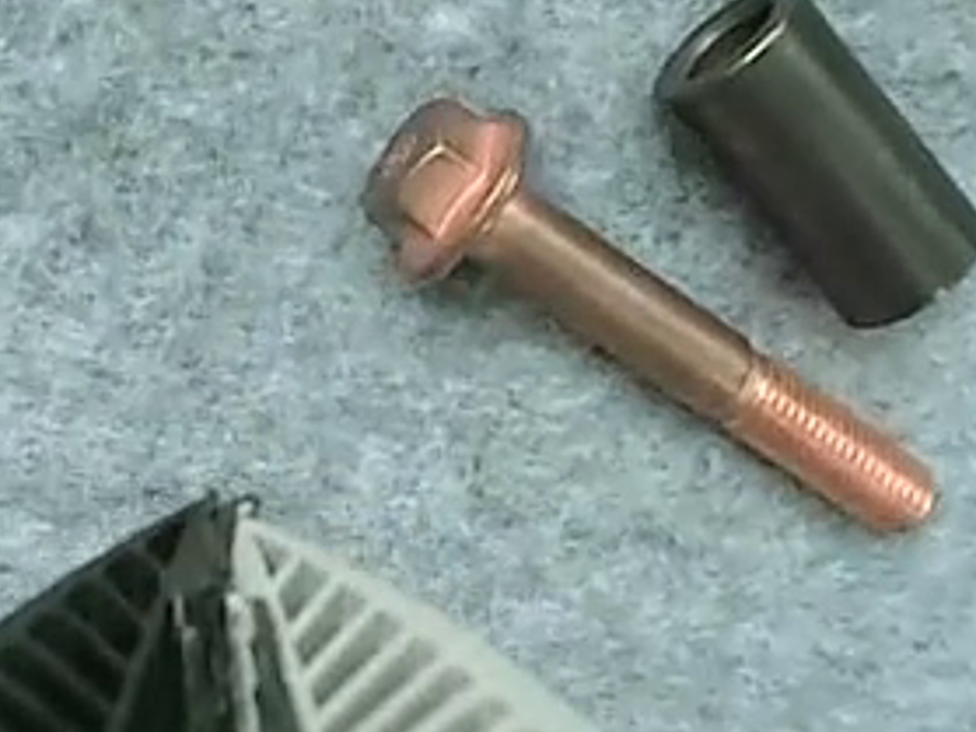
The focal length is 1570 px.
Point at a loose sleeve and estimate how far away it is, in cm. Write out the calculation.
Location: (820, 155)
Opposite edges: (705, 18), (930, 300)
Apparent span = √((930 − 705)² + (300 − 18)²) = 361 px
Physical span ≈ 3.7 cm
Depth = focal length × physical span / apparent span = 1570 × 3.7 / 361 = 16.1 cm
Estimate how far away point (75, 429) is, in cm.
18.7
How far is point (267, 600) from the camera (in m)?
0.120
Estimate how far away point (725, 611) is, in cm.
19.4
